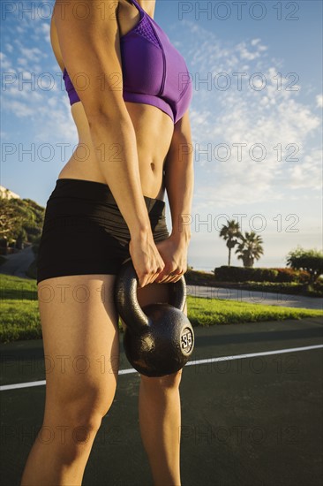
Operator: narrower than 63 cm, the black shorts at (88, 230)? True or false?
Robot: True
